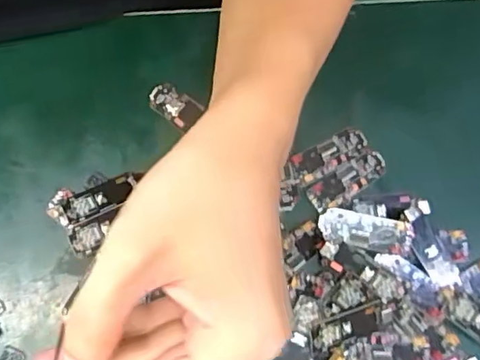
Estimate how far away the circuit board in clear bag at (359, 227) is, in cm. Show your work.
Opposite edges: (317, 221), (410, 241)
True size ≈ 5.5 cm
Apparent size = √((410 - 317)² + (241 - 221)²) = 95 px
Focal length ≈ 530 px
Depth = focal length × true size / apparent size = 530 × 5.5 / 95 = 30.7 cm
